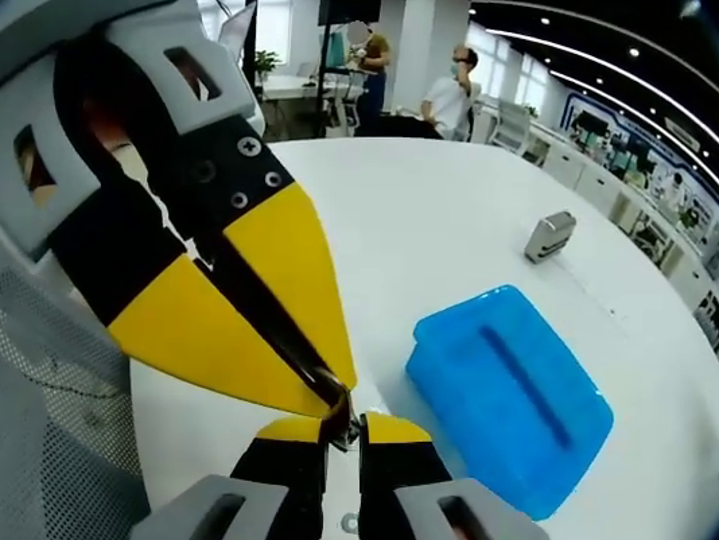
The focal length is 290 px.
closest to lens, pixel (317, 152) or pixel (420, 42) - pixel (317, 152)
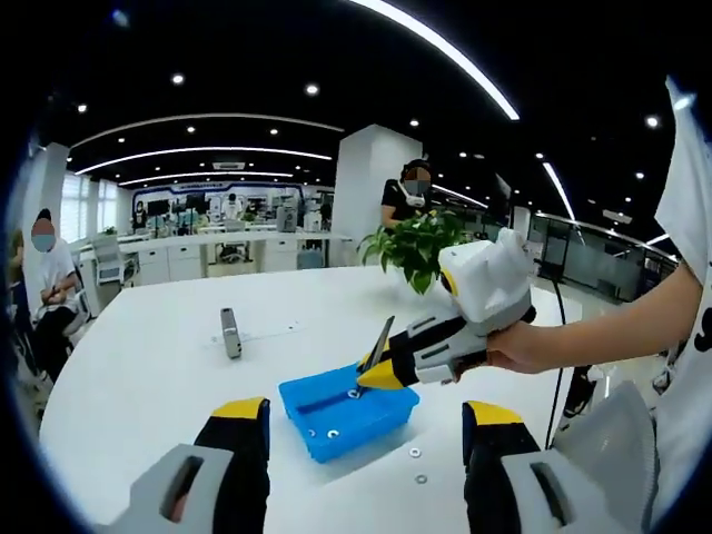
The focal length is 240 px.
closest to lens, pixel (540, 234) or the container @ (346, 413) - the container @ (346, 413)
